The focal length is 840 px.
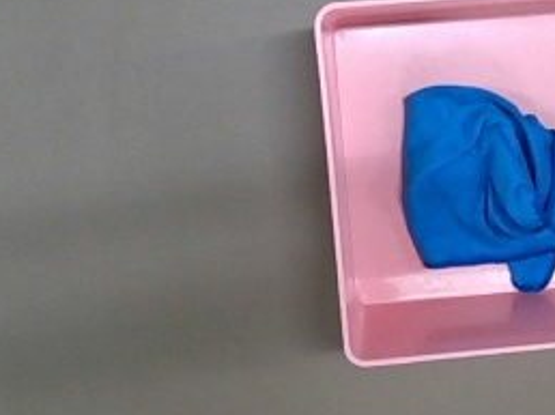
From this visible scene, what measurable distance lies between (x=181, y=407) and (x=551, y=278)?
12.10 inches

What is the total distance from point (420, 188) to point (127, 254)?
22.8 cm

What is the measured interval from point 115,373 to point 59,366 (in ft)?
0.143

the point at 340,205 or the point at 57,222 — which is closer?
the point at 340,205

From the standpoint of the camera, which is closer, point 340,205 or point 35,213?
point 340,205

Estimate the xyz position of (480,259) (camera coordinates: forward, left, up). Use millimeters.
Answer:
(623, -155, -39)

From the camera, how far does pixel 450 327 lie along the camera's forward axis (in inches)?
23.34

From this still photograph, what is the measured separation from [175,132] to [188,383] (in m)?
0.198

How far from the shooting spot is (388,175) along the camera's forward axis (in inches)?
24.76

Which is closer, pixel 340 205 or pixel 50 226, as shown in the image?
pixel 340 205

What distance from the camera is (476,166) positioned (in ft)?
1.949

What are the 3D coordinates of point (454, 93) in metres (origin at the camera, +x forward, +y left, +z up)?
(0.597, -0.130, 0.084)

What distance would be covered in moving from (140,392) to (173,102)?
0.230 meters

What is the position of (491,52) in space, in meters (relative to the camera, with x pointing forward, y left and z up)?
(0.604, -0.160, 0.116)

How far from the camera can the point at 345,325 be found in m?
0.560

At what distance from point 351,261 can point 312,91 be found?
13.3cm

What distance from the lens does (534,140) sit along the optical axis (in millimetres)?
585

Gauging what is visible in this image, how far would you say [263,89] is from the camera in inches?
24.42

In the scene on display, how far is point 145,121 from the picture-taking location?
632 mm

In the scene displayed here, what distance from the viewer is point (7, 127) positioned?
64.0 centimetres

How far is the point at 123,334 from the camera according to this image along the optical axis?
26.22 inches
